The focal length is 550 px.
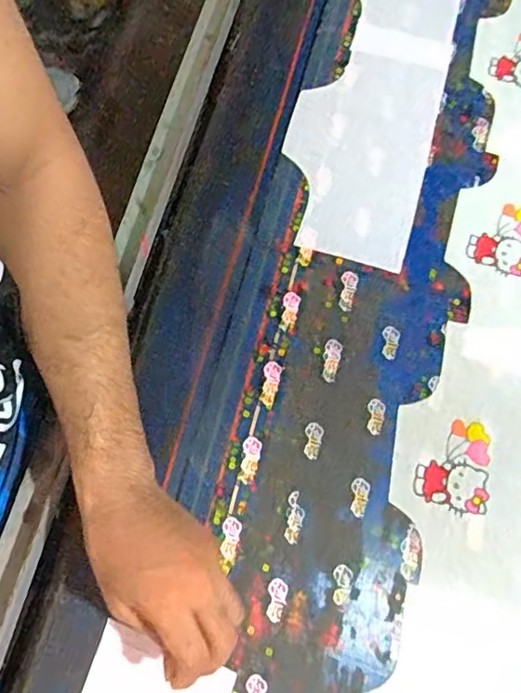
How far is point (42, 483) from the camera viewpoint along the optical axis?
449 mm

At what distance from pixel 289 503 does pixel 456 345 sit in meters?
0.230

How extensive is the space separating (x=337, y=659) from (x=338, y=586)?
56 mm

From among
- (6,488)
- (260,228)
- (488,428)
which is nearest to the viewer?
(6,488)

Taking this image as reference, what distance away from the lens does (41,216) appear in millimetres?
312

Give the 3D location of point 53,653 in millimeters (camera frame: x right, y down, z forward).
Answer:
(-174, 259, 427)

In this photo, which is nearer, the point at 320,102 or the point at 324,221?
the point at 324,221

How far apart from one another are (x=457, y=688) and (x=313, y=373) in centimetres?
28.6

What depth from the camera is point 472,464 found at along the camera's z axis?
521mm

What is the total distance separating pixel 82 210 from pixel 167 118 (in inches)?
12.08

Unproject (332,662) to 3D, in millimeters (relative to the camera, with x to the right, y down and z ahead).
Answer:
(58, 261, 447)

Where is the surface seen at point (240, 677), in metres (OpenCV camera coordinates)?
(-0.017, 0.270, 0.430)

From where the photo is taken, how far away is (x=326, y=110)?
0.652 m

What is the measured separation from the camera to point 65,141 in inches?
12.70

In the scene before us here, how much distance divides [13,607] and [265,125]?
0.567 metres

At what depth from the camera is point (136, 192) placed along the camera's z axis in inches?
23.34

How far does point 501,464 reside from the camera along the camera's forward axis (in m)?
0.525

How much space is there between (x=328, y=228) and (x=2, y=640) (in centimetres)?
49.5

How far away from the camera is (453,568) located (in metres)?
0.484

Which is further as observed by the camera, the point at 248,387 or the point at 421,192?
the point at 421,192

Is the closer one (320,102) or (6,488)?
(6,488)

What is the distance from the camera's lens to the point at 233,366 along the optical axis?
1.753 feet

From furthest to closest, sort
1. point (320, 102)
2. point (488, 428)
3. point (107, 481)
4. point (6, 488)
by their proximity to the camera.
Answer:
point (320, 102), point (488, 428), point (6, 488), point (107, 481)
